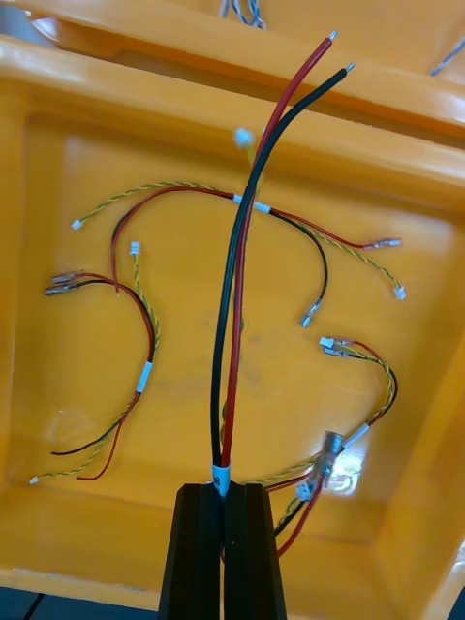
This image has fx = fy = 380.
The surface at [374, 377] — depth?
(A) 27.0 centimeters
(B) 14.0 centimeters
A
10 centimeters: is the surface at [28, 335] farther than that from the camera?
(A) No
(B) Yes
B
Please tell me the depth of the surface at [242, 341] as seen from the camera.
(A) 13.4 centimeters
(B) 50.5 centimeters
(C) 26.0 centimeters
C
In three-dimensional space, how far apart are the surface at [374, 377] and the surface at [242, 341]?
(A) 30.9 centimeters
(B) 14.3 centimeters
(C) 21.1 centimeters
(D) 9.8 centimeters
D
